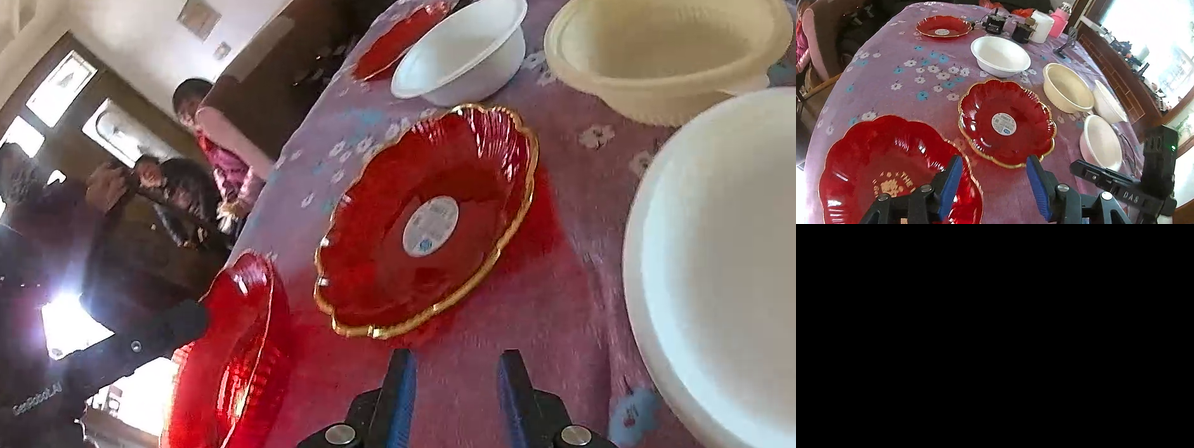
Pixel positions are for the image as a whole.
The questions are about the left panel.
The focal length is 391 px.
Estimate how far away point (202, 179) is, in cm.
215.6
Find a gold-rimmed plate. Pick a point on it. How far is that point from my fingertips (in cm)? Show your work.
Where the fingertips would meet: pixel (455, 366), depth: about 12.9 cm
Gold-rimmed plate: pixel (427, 220), depth: about 25.6 cm
Ahead = object depth - fingertip depth = 25.6 - 12.9 = 12.7 cm
Right of the fingertips: about -1.7 cm
Down from the fingertips: about -6.1 cm
Distance = sqrt(ahead^2 + right^2 + down^2) = sqrt(12.7^2 + (-1.7)^2 + (-6.1)^2) = 14.2 cm
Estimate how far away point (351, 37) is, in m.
1.60
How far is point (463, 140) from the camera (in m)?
0.25
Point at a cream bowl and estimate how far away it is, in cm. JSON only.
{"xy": [668, 36], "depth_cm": 20.1}
